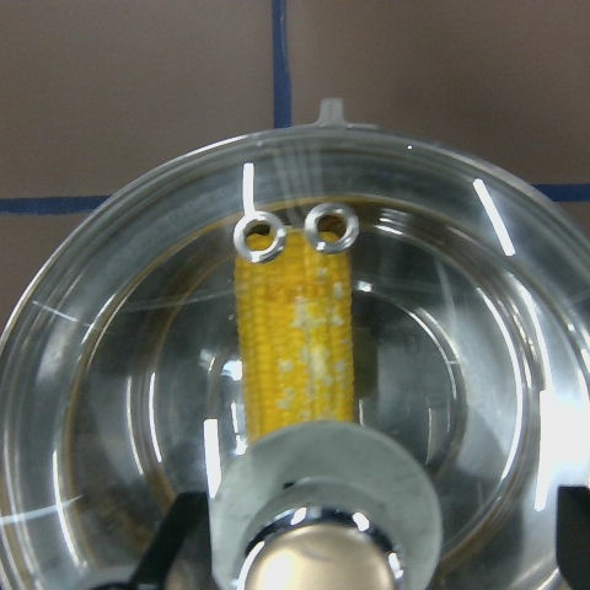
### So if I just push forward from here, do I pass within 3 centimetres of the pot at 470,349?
No

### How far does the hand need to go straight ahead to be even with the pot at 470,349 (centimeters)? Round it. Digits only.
13

